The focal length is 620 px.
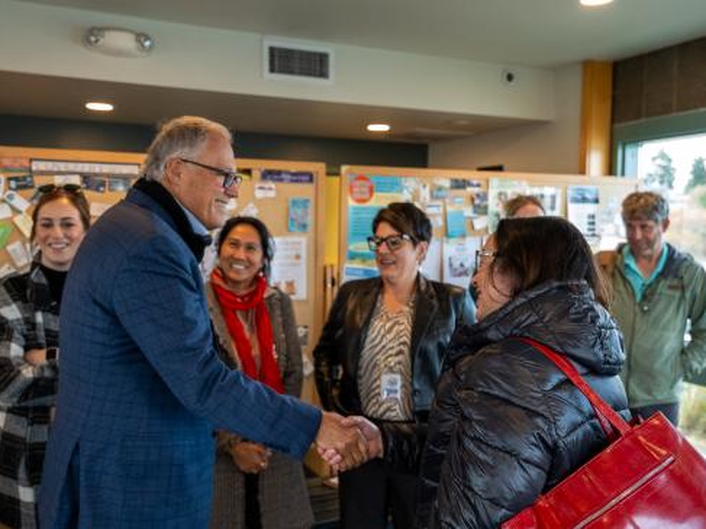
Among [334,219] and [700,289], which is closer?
[700,289]

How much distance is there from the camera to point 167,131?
151cm

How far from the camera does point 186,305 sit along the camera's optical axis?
1.31 m

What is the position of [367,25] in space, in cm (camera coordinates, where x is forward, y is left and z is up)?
(360, -8, 138)

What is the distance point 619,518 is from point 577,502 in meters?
0.06

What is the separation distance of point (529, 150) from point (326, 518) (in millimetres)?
3247

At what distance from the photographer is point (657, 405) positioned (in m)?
2.84

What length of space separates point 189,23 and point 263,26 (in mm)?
422

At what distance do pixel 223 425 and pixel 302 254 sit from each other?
5.72 feet

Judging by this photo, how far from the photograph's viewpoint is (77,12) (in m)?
3.32

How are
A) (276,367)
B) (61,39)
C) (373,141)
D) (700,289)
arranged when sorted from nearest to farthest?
(276,367), (700,289), (61,39), (373,141)

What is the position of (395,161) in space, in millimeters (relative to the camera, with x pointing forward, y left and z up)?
(6081, -405, 999)

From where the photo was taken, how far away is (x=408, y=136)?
5698mm

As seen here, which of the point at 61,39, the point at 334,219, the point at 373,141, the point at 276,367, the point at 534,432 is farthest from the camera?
the point at 373,141

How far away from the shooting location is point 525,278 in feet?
4.11

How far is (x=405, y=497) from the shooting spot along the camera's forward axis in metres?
2.08

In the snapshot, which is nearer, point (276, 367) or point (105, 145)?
point (276, 367)

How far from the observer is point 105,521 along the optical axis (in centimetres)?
134

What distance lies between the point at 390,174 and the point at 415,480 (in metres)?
1.63

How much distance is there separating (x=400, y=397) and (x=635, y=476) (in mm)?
1164

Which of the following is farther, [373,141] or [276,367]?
[373,141]

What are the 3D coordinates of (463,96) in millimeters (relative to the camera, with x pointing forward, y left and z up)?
(4418, -771, 1181)

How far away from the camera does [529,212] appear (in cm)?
287
